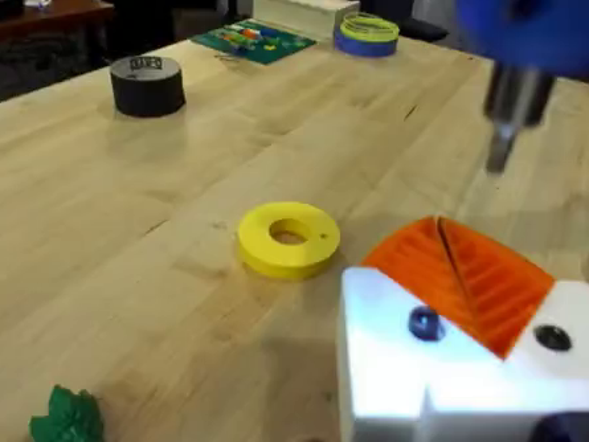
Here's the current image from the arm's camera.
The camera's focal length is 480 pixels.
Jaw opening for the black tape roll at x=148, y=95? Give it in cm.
8.1 cm

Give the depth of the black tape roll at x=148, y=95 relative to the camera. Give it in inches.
22.9 in

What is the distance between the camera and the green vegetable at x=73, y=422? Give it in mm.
260 mm

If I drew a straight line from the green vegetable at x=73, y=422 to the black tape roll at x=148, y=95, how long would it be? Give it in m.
0.416 m

